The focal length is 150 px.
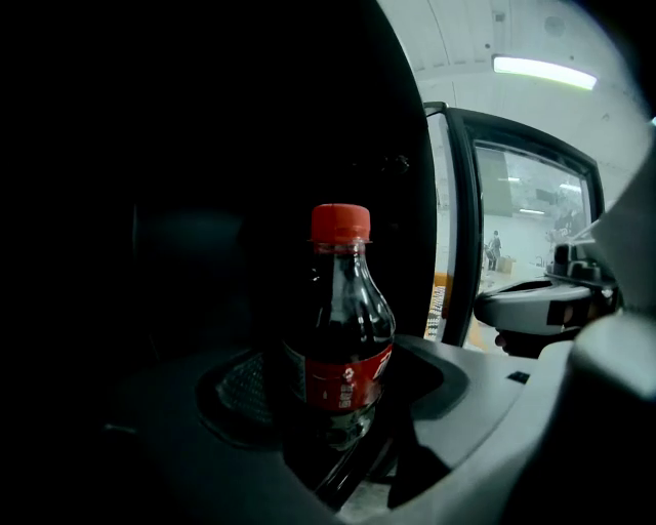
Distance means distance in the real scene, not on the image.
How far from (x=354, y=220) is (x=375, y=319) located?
0.138ft

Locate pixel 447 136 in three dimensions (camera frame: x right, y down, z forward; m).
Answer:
(0.163, -0.174, 0.148)

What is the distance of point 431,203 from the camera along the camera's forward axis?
18.0cm

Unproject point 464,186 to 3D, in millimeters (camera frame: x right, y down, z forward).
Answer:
(173, -97, 149)

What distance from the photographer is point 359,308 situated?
0.200 feet

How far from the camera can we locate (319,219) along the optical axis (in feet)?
0.213

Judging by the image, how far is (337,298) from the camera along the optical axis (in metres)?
0.062

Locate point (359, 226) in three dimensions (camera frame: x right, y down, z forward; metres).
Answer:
(0.012, -0.015, 0.062)

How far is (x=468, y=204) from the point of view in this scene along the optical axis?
0.494 ft

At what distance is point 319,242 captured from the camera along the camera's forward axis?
66 millimetres

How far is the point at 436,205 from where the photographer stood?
180 mm

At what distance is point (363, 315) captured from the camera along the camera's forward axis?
6.0cm

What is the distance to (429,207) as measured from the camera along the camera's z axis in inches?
7.13
